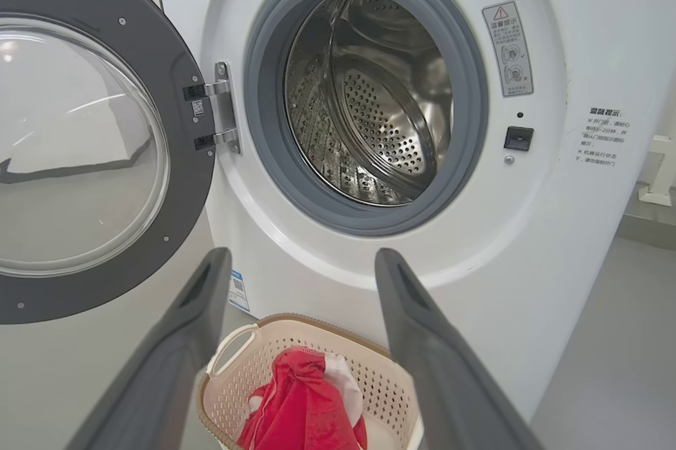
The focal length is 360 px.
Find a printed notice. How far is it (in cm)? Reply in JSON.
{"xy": [501, 14], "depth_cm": 30.8}
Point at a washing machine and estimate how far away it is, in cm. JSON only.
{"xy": [379, 91], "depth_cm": 74.4}
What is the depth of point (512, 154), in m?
0.35
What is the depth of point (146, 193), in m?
0.51
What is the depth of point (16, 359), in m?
0.73
